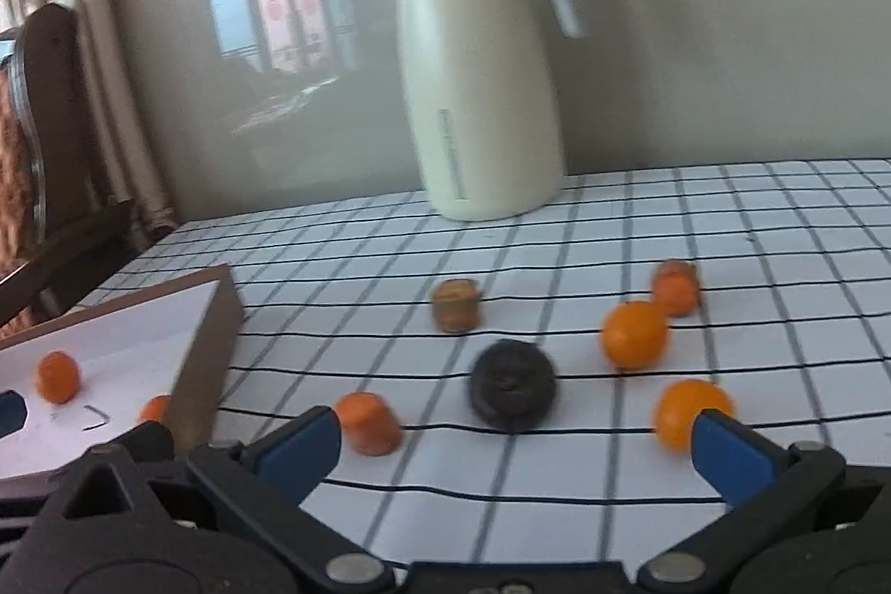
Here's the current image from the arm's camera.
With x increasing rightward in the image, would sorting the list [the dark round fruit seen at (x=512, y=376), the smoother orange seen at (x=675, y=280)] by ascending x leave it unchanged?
yes
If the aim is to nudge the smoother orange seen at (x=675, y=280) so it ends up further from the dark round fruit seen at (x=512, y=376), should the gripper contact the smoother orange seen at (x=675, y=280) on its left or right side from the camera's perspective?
left
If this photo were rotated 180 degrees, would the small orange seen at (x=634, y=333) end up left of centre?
yes
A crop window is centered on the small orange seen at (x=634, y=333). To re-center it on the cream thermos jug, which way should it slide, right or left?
left
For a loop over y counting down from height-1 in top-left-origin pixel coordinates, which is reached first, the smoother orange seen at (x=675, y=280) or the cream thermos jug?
the smoother orange
